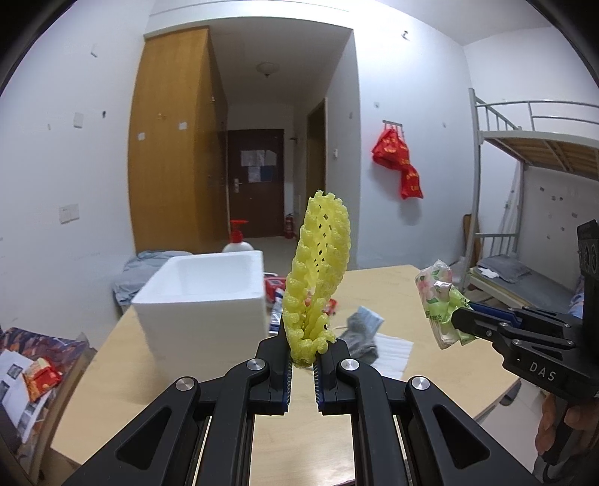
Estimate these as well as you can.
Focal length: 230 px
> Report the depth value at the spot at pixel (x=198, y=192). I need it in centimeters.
Depth: 167.6 centimeters.
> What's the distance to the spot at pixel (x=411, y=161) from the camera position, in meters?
Maybe 1.720 meters.
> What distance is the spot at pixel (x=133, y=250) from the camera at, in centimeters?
The spot at pixel (x=133, y=250) sits about 151.3 centimeters away.
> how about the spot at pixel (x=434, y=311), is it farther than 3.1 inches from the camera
yes
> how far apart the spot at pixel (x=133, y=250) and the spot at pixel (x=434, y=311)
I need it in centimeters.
Estimated: 199.3 centimeters.
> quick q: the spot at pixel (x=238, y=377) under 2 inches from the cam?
no
